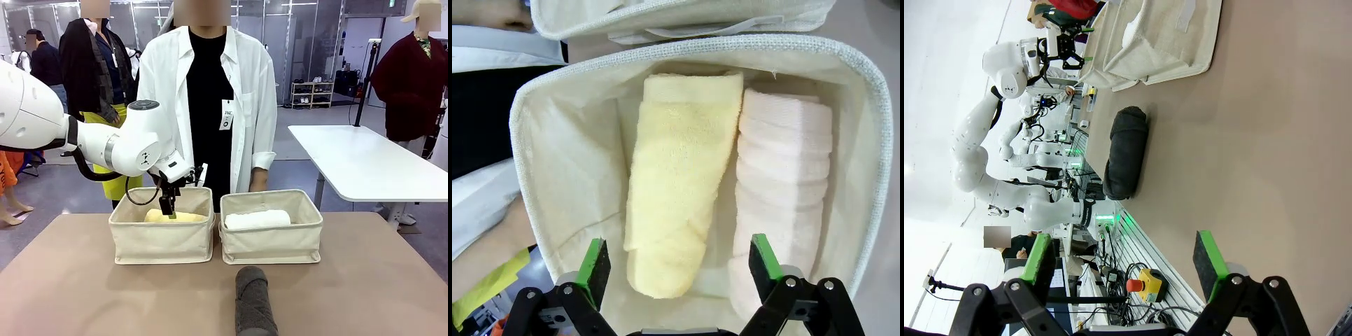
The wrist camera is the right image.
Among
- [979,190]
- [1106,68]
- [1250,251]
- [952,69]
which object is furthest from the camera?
[952,69]

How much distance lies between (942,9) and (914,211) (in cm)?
422.3

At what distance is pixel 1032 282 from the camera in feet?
0.332

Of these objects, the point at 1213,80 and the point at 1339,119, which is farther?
the point at 1213,80

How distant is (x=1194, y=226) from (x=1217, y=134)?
0.456 ft

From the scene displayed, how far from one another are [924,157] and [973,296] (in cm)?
543.7

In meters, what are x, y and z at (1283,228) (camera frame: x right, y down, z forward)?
(0.157, 0.056, 0.219)

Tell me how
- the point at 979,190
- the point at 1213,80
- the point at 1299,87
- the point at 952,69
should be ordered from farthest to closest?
1. the point at 952,69
2. the point at 979,190
3. the point at 1213,80
4. the point at 1299,87

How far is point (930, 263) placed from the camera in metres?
2.945

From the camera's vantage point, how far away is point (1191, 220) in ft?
1.229

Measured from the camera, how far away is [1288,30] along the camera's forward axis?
22.2 centimetres

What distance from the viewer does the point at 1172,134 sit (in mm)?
463

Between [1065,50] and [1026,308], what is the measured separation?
2.294ft

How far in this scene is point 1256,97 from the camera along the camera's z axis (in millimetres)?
274

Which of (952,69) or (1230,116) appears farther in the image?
(952,69)

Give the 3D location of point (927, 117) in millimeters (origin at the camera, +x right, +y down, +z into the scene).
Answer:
(-3909, -1088, 3732)

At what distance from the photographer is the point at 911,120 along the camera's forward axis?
3.592 m

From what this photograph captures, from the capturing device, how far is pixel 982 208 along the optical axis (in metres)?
4.498

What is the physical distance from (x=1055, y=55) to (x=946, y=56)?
5.006 meters

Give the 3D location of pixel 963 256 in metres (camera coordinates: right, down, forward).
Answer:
(-2.807, 1.413, 3.497)

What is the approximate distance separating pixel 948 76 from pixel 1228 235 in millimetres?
5397

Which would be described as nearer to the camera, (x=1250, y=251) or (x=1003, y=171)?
(x=1250, y=251)

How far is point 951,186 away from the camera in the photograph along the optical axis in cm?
412.3
